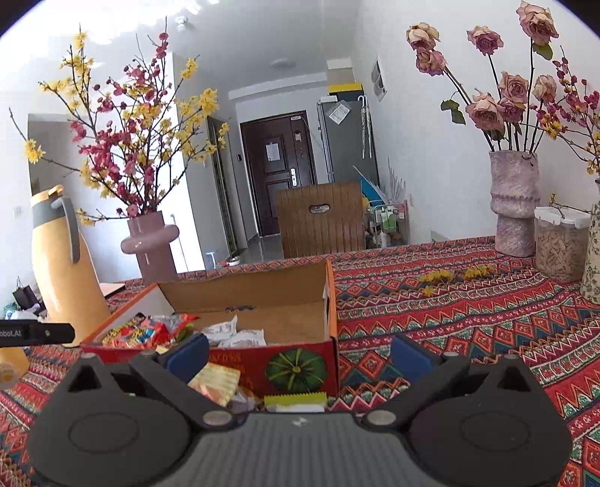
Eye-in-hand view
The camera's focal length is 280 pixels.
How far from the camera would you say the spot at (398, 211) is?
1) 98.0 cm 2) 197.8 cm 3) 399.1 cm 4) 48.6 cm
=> 2)
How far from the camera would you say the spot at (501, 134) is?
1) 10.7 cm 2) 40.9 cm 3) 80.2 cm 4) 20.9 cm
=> 2)
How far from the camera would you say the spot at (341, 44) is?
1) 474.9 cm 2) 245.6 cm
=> 2)
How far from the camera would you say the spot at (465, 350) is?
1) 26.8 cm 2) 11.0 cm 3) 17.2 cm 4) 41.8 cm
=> 1)
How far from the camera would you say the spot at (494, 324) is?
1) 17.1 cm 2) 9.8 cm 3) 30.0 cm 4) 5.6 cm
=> 3)
